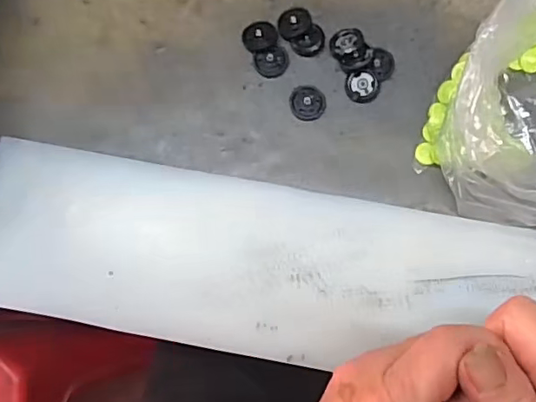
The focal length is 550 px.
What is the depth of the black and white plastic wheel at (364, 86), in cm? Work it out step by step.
Opposite edges: (344, 86), (380, 86)
Actual span ≈ 2.1 cm
Apparent span = 380 − 344 = 36 px
Distance = focal length × actual span / apparent span = 550 × 2.1 / 36 = 32.1 cm
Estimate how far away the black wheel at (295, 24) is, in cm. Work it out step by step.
Opposite edges: (277, 30), (311, 16)
Actual span ≈ 2.1 cm
Apparent span = √((311 − 277)² + (30 − 16)²) = 37 px
Distance = focal length × actual span / apparent span = 550 × 2.1 / 37 = 31.2 cm
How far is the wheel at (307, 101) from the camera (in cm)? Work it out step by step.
Opposite edges: (289, 103), (326, 103)
Actual span ≈ 2.1 cm
Apparent span = 326 − 289 = 37 px
Distance = focal length × actual span / apparent span = 550 × 2.1 / 37 = 31.2 cm
